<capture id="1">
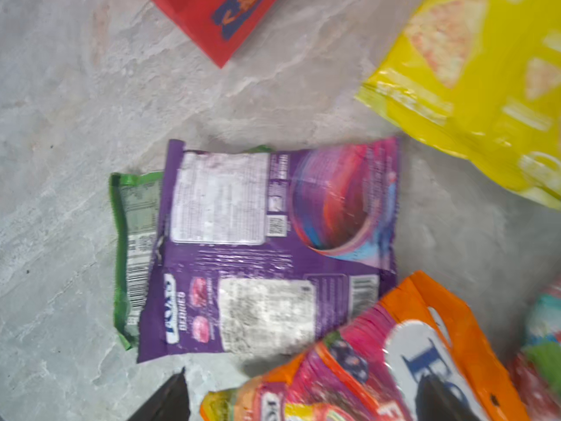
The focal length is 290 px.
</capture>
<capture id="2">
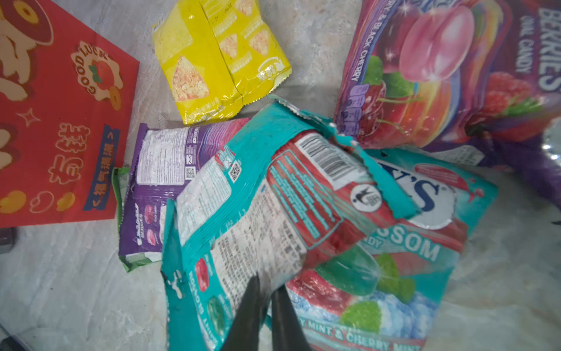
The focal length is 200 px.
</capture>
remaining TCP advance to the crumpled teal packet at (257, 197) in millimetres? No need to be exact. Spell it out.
thirty millimetres
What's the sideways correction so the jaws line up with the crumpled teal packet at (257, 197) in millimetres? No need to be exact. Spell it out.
left: three millimetres
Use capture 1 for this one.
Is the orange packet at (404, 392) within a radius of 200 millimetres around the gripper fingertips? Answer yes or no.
yes
